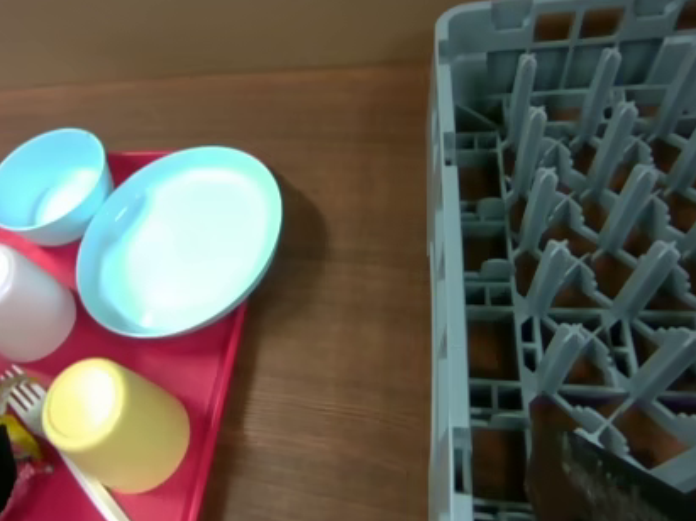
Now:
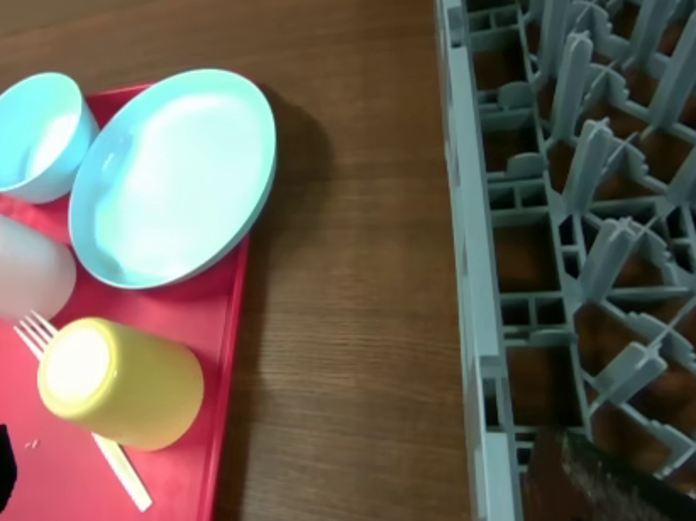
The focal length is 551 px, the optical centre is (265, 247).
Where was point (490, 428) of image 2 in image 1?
[457, 492]
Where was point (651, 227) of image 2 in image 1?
[597, 334]
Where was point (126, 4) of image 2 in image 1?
[150, 77]
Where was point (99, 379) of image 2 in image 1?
[103, 416]
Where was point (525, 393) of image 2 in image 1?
[484, 470]
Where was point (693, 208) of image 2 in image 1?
[631, 323]
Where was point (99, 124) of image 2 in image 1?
[115, 181]
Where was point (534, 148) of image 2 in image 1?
[504, 255]
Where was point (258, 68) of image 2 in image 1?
[268, 152]
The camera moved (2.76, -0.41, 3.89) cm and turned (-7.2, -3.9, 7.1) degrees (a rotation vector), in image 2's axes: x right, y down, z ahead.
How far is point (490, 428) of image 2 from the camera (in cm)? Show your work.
Match in image 1: (457, 492)
Lens distortion: small
Without the rotation = (457, 492) rotated by (7.2, 3.9, -7.1) degrees = (515, 392)
Disparity in y = 392 - 428 = -36 px
Pixels from centre = 392 - 247 = 145 px
Depth = (focal length * move down - pixels from centre * move ahead) / disparity = (551 * (-0.41) - 145 * 3.89) / (-36) = (-225.91 - 564.05) / (-36) = -789.96 / (-36) = 21.9 cm
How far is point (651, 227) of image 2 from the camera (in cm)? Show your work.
Match in image 1: (597, 334)
Lens distortion: small
Without the rotation = (597, 334) rotated by (7.2, 3.9, -7.1) degrees = (652, 221)
Disparity in y = 221 - 227 = -6 px, too small to triangulate
Depth by eye: about 29.1 cm
